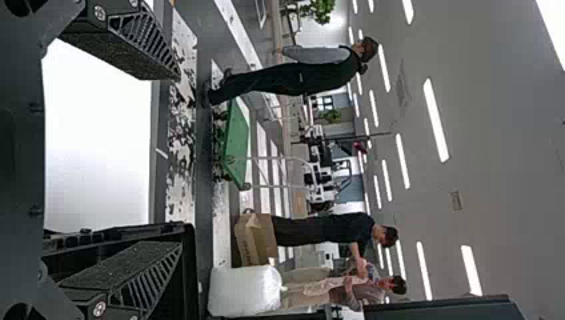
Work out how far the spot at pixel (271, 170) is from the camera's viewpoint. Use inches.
205.0 in
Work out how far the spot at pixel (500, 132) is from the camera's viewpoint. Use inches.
108.7 in
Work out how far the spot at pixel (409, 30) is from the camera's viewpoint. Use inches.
200.8 in
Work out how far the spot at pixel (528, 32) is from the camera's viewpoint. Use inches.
88.9 in
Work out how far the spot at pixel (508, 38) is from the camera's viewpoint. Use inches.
98.8 in
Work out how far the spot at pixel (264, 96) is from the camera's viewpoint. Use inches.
213.2 in
